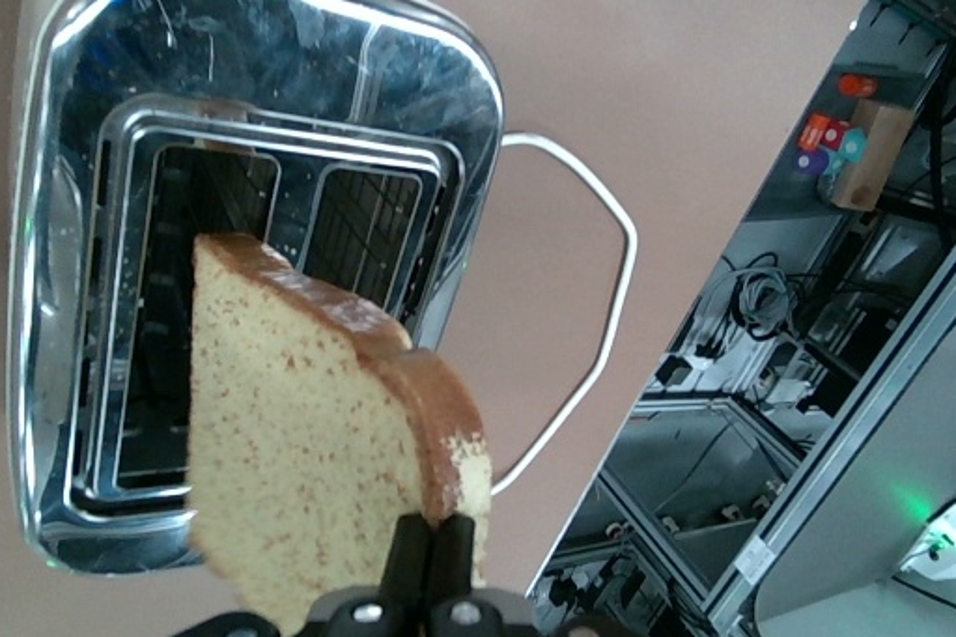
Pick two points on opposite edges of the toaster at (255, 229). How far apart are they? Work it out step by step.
True size ≈ 15.7 cm
Opposite edges: (13, 224), (474, 234)
Size in pixels = sqrt((474 - 13)^2 + (234 - 224)^2) = 461 px
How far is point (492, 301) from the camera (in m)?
0.584
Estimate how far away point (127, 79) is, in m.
0.203
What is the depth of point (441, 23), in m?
0.246
